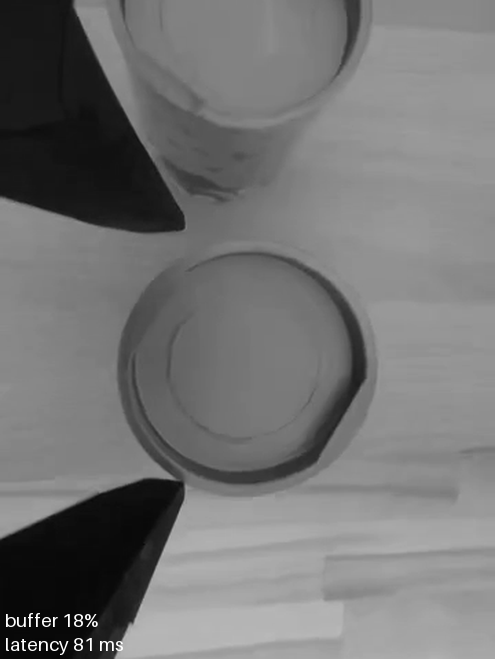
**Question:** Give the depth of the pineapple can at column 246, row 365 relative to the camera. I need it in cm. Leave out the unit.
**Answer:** 11.9

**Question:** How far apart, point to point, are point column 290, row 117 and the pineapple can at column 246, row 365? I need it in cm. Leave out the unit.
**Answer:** 6.6

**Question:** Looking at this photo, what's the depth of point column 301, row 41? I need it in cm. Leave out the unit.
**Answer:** 11.5

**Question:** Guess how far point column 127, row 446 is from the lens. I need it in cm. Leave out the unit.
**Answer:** 23.8

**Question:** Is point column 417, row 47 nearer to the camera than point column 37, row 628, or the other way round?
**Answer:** point column 37, row 628

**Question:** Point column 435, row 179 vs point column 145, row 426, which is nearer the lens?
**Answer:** point column 145, row 426

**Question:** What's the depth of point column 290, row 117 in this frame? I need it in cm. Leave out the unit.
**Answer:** 11.6

